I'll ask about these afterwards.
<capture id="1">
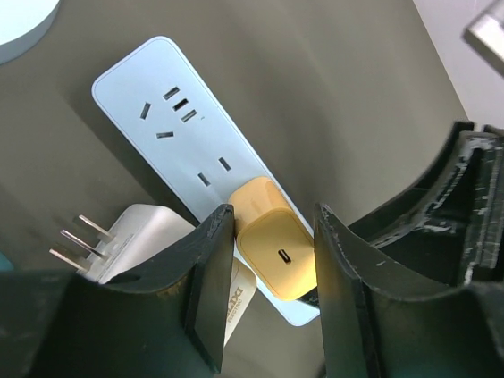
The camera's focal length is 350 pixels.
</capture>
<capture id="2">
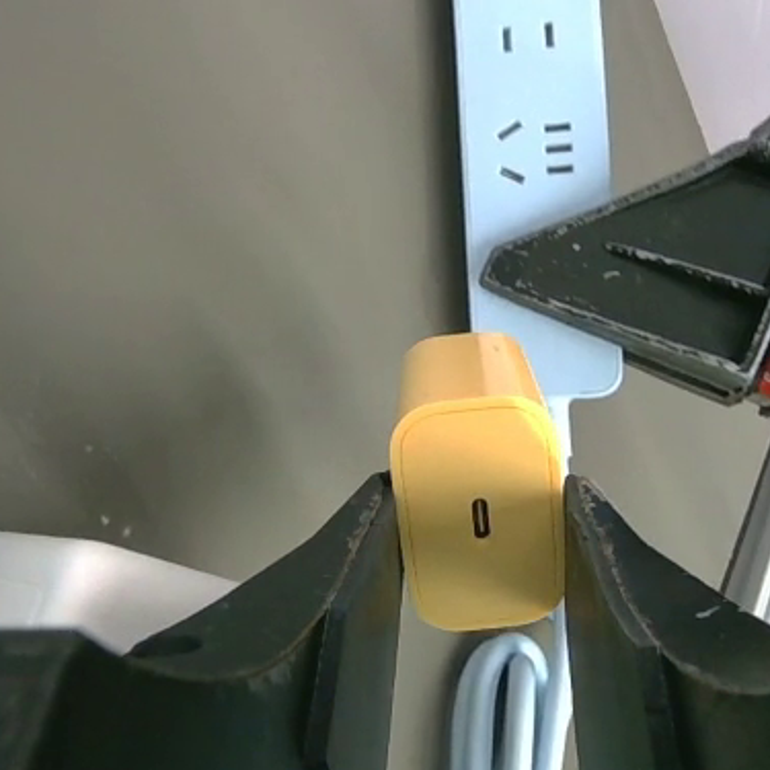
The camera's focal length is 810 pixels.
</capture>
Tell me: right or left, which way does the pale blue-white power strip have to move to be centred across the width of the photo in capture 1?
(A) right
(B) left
(A)
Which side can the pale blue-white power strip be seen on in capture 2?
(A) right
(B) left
(A)
